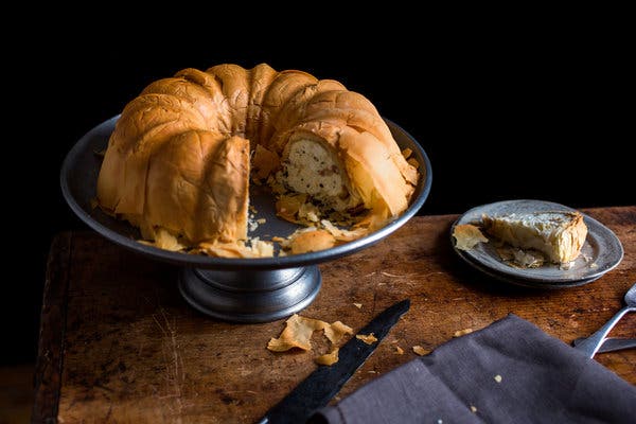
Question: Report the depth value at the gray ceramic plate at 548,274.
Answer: Around 97.9 cm.

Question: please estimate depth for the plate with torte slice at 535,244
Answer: Around 100.5 cm.

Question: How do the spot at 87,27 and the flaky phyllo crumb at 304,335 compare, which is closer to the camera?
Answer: The flaky phyllo crumb at 304,335.

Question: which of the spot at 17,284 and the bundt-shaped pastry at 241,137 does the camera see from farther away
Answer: The spot at 17,284.

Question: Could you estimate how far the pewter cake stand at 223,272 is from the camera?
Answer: Around 94.0 cm.

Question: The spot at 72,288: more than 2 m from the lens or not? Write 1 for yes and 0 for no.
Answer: 0

